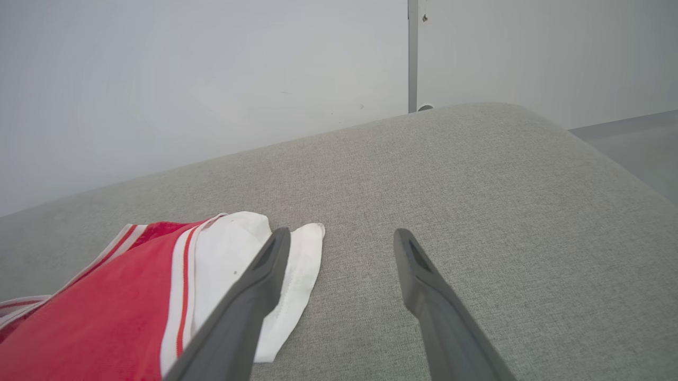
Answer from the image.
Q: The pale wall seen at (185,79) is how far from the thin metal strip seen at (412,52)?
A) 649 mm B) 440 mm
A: B
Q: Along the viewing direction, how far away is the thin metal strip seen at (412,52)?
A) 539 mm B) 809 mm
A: A
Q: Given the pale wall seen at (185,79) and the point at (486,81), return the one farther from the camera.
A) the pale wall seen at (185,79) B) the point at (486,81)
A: B
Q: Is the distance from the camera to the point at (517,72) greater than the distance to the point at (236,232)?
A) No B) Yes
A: B
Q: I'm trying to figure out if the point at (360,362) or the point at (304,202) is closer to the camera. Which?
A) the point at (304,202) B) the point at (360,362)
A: B
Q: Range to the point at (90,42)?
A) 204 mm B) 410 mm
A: B
